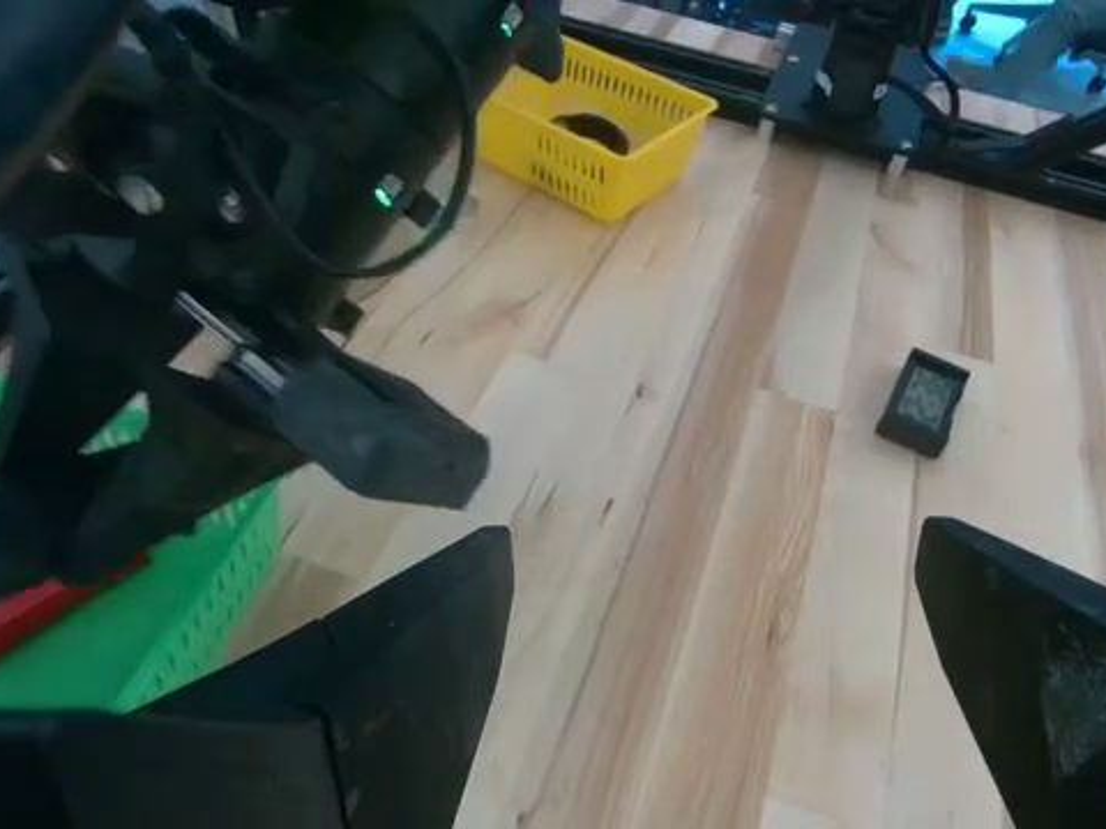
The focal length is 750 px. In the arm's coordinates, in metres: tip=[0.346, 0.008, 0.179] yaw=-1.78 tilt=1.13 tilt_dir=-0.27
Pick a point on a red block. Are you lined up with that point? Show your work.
Red block: pixel (19, 620)
Where the gripper would land if it went straight down: below the image
Gap right in the image ≈ -0.216 m
Gap up in the image ≈ 0.070 m
Image right, in the arm's axes = (cos(yaw), sin(yaw)) = (cos(-1.78), sin(-1.78)) = (-0.208, -0.978)
Image up, in the arm's axes = (-sin(yaw), cos(yaw)) = (0.978, -0.208)
Move = gap right × image right + gap up × image up = -0.216 × (-0.208, -0.978) + 0.070 × (0.978, -0.208) = (0.113, 0.197) m
New position = tip + move = (0.346, 0.008) + (0.113, 0.197) = (0.459, 0.205) m
Length of the move = √(0.113² + 0.197²) = 0.227 m
Lined up (within 0.02 m)? 0.227 ≥ 0.02, so no
